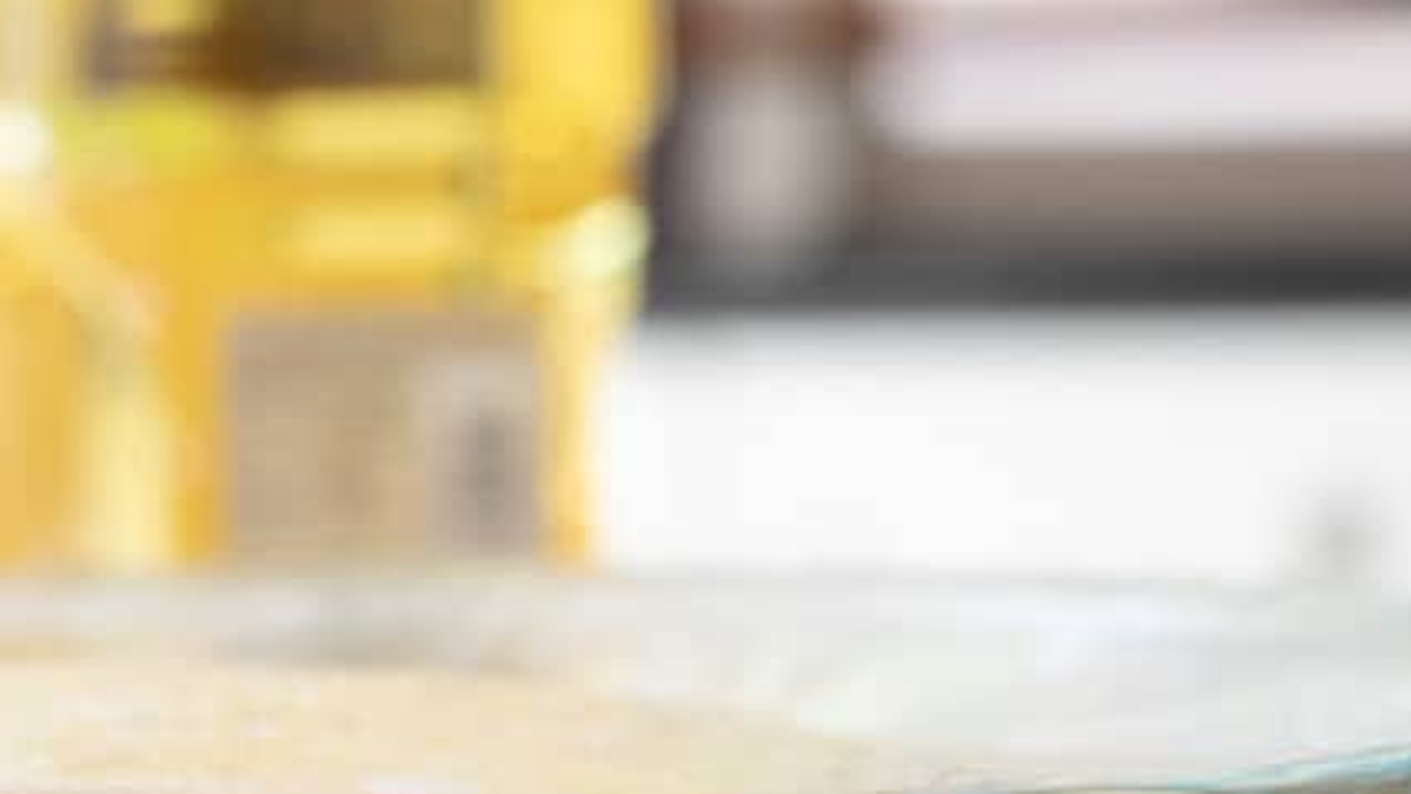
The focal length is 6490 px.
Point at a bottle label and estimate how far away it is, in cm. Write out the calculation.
Position in the image: (380, 436)
Endpoints: (224, 443), (539, 426)
Size in pixels = √((539 - 224)² + (443 - 426)²) = 315 px
Actual size ≈ 4.9 cm
Depth = focal length · actual size / size in pixels = 6490 · 4.9 / 315 = 101.0 cm
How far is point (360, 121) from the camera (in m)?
1.06
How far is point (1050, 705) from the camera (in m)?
0.69
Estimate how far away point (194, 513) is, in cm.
102.1
